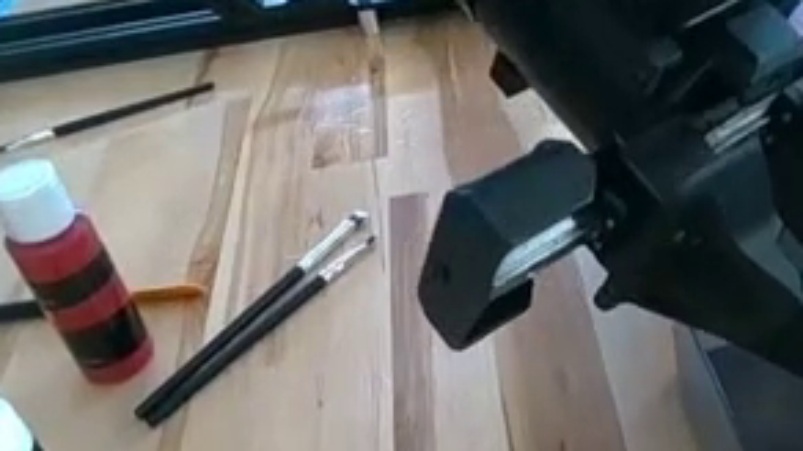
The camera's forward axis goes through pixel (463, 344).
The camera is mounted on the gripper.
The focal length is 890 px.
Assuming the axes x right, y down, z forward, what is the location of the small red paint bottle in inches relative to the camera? (-6.4, -1.4, 13.5)
